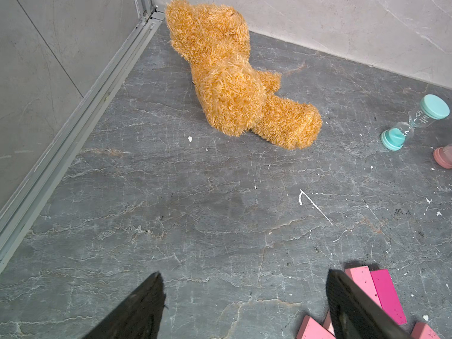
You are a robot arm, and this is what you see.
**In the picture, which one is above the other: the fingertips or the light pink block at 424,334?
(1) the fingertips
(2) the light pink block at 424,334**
1

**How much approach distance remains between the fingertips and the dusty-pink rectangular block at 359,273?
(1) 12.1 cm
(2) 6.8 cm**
1

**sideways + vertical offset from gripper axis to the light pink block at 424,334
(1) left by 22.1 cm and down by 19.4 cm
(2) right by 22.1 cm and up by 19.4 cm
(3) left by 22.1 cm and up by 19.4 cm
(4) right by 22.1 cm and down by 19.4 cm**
4

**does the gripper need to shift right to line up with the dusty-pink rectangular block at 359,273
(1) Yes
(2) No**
1

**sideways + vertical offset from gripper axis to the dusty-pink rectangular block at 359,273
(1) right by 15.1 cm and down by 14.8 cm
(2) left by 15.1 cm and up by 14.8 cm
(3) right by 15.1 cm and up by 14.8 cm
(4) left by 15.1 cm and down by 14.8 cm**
1

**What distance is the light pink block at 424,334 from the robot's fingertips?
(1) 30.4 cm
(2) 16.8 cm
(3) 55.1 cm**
1

